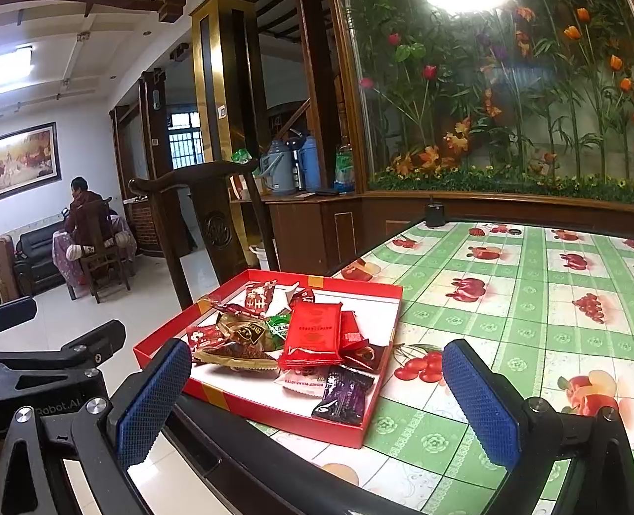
**Is the spot at pixel (156, 23) less than 1 m out from the lens? Return a boolean.**
false

**what is distance of the spot at pixel (140, 328) to the camera**
Roughly 2.0 m from the viewpoint.

**In this picture, how far from the camera is the spot at pixel (307, 78)?**
Maybe 1.6 m.

**Quick one: depth of the spot at pixel (409, 90)?**
Depth: 1.4 m.

**Find the depth of the spot at pixel (259, 490).**
It's roughly 0.2 m from the lens.

**I want to know how far the spot at pixel (93, 371) is from the camera.**
It's about 0.1 m away.

